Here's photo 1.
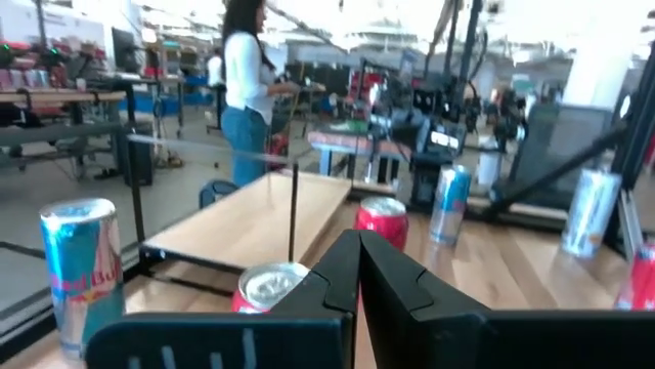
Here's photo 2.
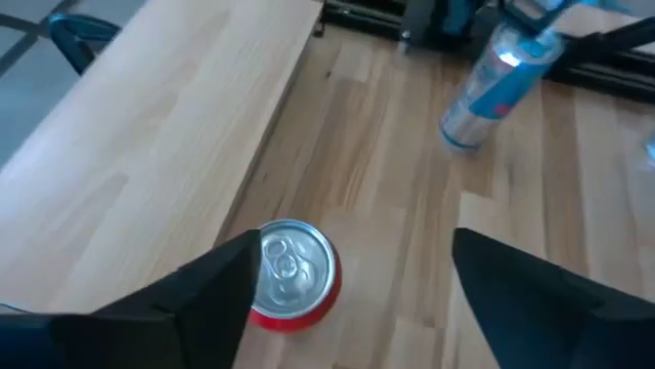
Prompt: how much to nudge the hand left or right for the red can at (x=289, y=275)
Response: 3.2 cm to the left

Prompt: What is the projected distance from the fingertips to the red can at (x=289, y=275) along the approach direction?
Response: ~5.6 cm

